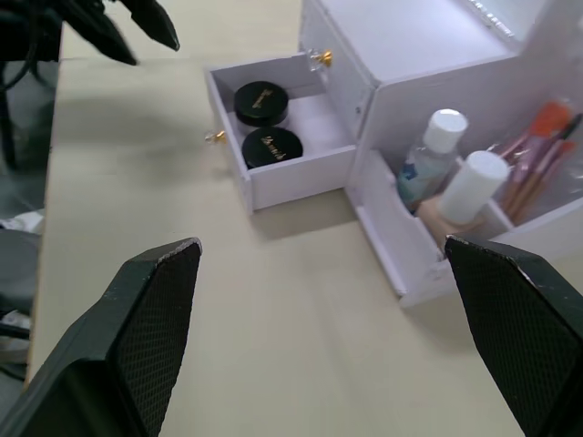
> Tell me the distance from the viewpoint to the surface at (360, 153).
29 centimetres
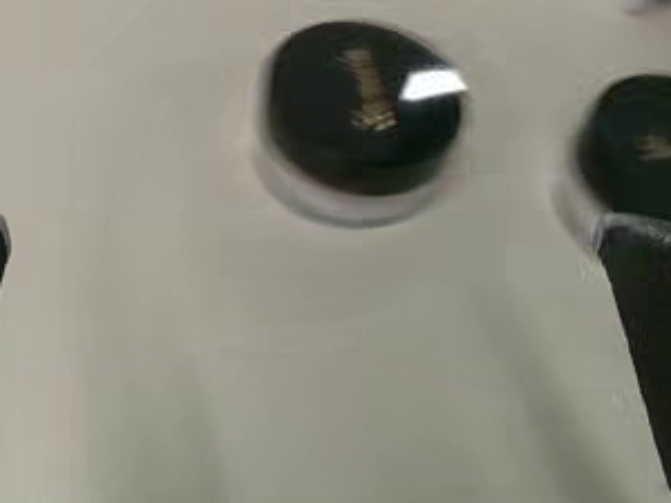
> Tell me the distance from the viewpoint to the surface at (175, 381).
20 centimetres
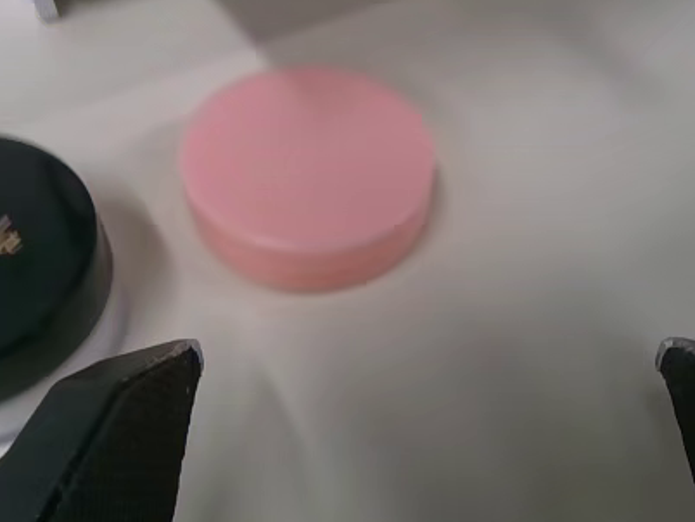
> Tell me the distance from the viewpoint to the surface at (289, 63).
20 centimetres
